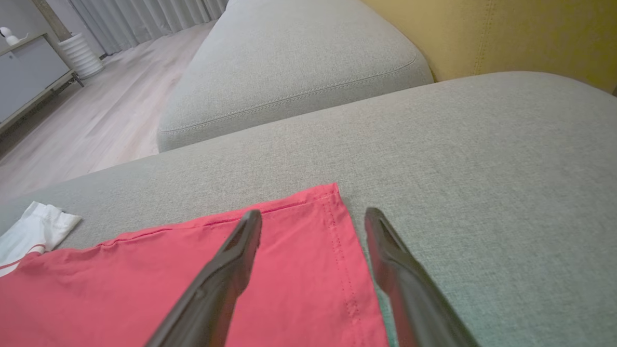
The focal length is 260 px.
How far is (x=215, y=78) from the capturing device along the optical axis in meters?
0.538

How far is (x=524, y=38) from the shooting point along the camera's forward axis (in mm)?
369

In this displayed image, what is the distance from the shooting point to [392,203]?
0.613 feet

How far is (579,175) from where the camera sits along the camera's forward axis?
177 millimetres

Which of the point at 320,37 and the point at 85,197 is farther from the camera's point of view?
the point at 320,37

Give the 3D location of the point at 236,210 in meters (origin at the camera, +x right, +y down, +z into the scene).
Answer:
(-0.060, 0.030, 0.209)

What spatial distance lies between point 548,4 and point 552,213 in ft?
1.143

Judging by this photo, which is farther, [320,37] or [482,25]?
[320,37]

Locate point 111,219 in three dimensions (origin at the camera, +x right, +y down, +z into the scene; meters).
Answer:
(-0.193, 0.045, 0.243)

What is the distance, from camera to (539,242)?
14.6 cm

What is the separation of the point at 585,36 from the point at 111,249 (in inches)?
25.48

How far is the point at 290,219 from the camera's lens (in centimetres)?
19.1

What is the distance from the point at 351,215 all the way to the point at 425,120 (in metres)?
0.141

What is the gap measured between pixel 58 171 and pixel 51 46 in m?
1.720

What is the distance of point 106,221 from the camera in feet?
0.799

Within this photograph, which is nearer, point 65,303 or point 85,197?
point 65,303

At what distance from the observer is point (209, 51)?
0.704 metres

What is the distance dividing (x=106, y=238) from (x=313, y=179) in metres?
0.196

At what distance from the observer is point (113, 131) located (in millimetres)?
1446

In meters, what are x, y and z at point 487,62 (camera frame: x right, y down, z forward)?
(0.279, -0.172, 0.404)

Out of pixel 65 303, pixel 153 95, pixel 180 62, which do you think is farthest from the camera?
pixel 180 62

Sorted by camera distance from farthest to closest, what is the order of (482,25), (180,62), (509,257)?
(180,62), (482,25), (509,257)

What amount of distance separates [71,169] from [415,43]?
1580mm
